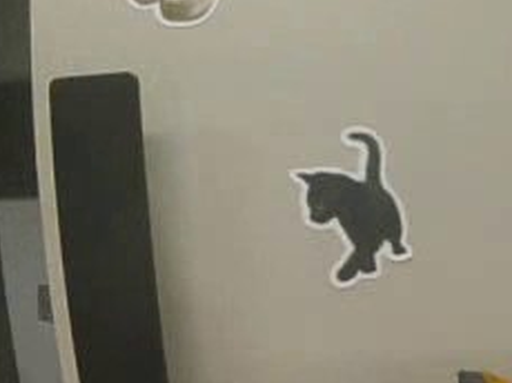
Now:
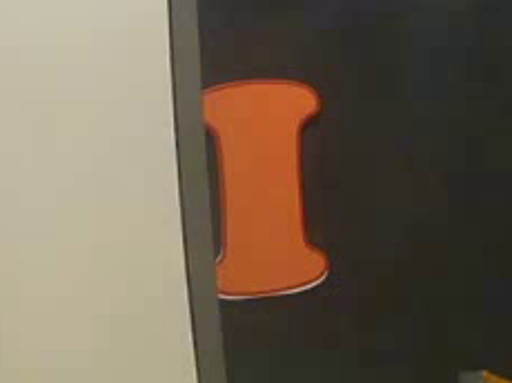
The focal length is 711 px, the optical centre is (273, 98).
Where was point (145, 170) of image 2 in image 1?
out of view
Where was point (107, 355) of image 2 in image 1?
out of view
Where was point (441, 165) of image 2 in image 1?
out of view
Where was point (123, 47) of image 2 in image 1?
out of view
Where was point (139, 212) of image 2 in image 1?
out of view
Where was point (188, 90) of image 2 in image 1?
out of view
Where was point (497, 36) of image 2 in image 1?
out of view
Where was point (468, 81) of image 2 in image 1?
out of view
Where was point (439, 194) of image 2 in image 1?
out of view
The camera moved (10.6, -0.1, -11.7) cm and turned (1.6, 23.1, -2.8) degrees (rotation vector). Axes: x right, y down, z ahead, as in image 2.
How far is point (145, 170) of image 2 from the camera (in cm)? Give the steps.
In image 1: out of view, so can't triangulate
Depth: about 37.9 cm
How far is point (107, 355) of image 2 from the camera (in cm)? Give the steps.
In image 1: out of view, so can't triangulate
Depth: about 36.4 cm
